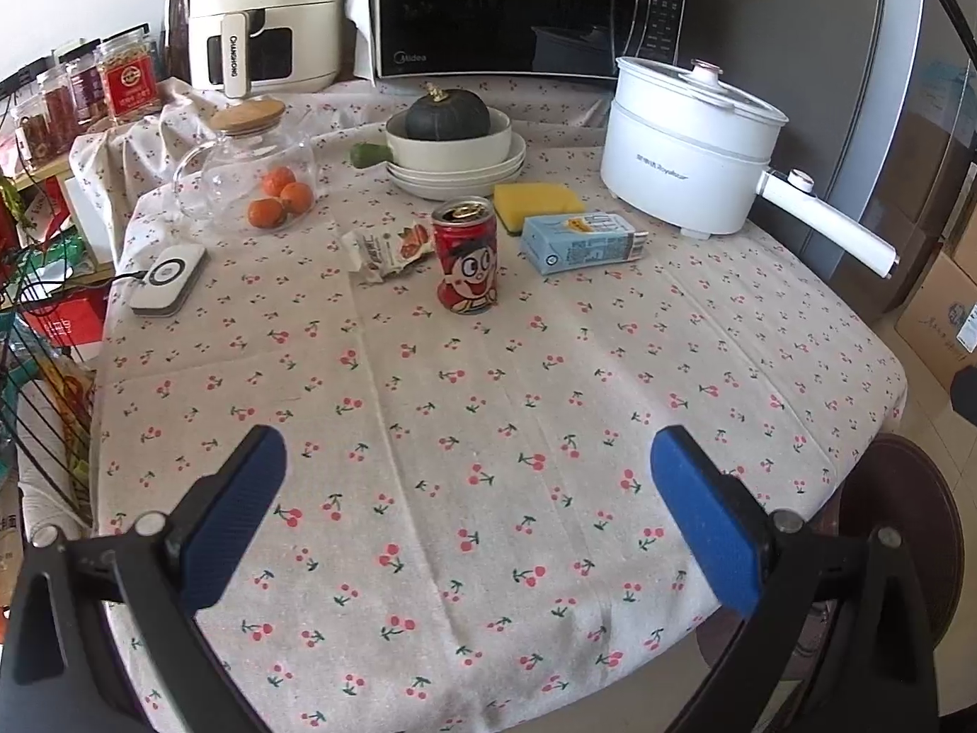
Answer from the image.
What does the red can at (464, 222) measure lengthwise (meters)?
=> 0.092 meters.
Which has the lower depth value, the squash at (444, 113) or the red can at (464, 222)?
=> The red can.
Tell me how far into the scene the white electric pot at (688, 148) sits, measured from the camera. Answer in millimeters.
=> 407 millimeters.
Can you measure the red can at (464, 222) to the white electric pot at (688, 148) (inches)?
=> 11.2 inches.
